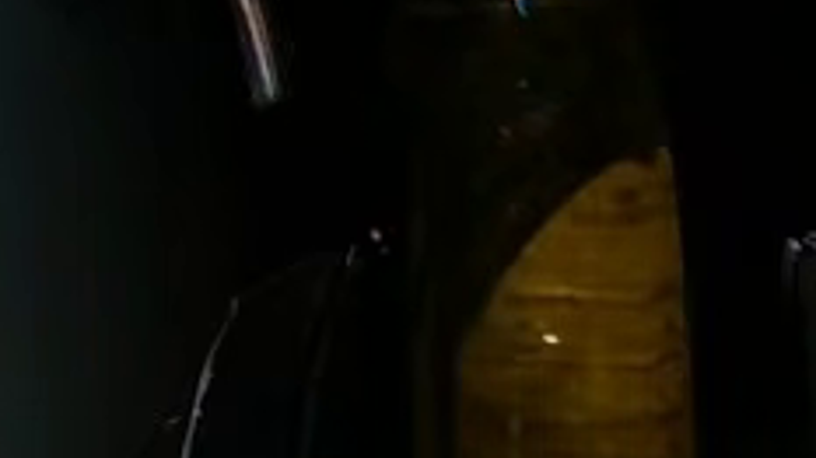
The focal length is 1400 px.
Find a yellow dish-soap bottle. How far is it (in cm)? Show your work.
Location: (544, 229)
Opposite edges: (413, 274), (682, 258)
Apparent size = sqrt((682 - 413)**2 + (274 - 258)**2) = 269 px
True size ~ 8.0 cm
Depth = focal length * true size / apparent size = 1400 * 8.0 / 269 = 41.6 cm
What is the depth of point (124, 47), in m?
0.364
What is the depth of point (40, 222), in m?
0.358
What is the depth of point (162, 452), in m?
0.082
